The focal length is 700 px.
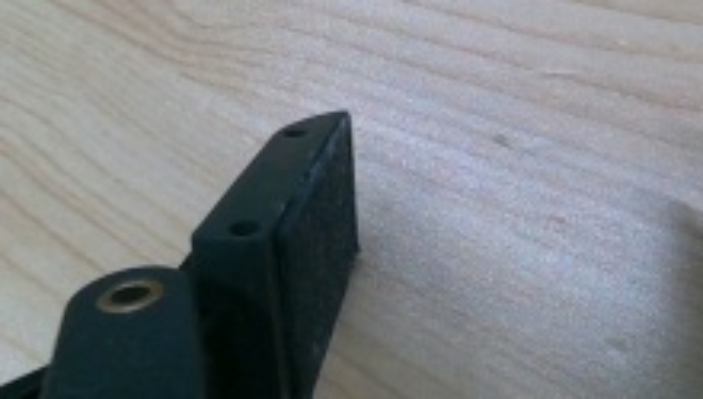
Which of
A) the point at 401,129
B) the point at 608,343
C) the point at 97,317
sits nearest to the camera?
the point at 97,317

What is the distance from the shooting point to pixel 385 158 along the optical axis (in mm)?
115

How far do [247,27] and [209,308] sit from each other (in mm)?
74

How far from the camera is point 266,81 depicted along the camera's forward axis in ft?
0.41

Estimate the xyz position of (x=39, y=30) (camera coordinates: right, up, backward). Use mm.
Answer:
(-56, 32, -138)

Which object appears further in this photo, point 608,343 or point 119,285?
point 608,343

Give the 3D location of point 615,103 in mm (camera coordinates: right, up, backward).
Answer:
(45, 16, -112)

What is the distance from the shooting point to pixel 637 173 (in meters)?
0.11

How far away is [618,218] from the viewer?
4.08 inches

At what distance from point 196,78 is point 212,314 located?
67 millimetres

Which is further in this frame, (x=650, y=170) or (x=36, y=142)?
(x=36, y=142)

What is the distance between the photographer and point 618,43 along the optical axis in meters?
0.12

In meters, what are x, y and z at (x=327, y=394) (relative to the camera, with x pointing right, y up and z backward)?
(-0.003, -0.027, -0.101)

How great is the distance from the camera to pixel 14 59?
136 mm

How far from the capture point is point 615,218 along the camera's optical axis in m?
0.10

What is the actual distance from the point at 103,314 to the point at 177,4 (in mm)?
85

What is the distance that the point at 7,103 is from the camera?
0.13 metres

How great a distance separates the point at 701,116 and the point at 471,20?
44mm

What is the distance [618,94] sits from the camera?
113 millimetres

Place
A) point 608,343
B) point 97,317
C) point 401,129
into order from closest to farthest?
point 97,317 → point 608,343 → point 401,129

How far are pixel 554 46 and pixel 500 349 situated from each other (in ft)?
0.18

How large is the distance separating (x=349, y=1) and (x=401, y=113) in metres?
0.03

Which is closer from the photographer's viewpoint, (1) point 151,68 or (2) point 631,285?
(2) point 631,285
